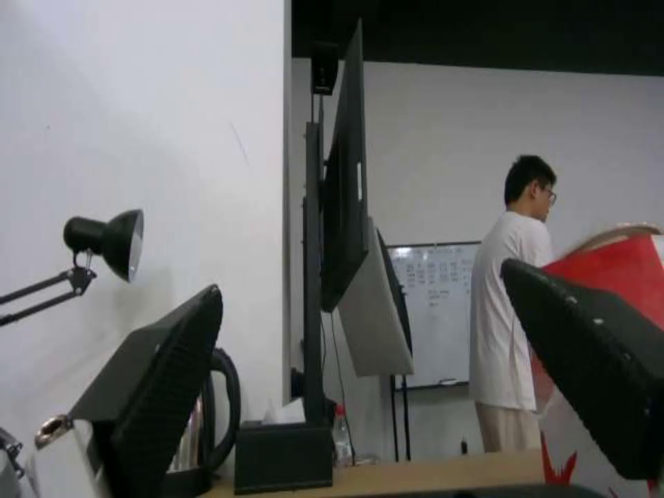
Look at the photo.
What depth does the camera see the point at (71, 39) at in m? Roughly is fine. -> 1.0 m
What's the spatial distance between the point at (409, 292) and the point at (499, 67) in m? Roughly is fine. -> 2.0 m
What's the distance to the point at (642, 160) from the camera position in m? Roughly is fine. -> 3.3 m
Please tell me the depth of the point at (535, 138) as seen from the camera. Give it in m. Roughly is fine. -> 3.3 m
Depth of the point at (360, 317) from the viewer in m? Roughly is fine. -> 2.0 m
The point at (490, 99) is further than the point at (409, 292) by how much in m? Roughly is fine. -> 0.5 m
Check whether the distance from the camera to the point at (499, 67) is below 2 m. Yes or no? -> No
